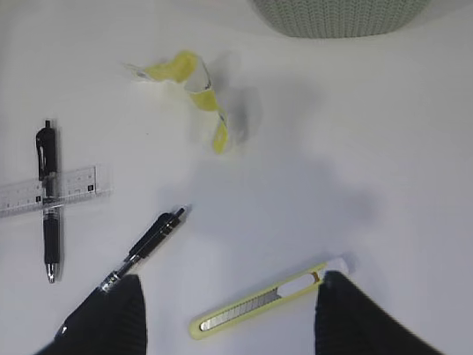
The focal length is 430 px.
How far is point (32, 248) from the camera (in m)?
0.383
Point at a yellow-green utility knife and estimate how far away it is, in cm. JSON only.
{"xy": [301, 284], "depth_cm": 30.9}
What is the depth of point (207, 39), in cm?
38.7
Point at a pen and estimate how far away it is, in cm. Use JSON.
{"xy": [47, 151], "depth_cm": 39.1}
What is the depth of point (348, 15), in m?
0.313
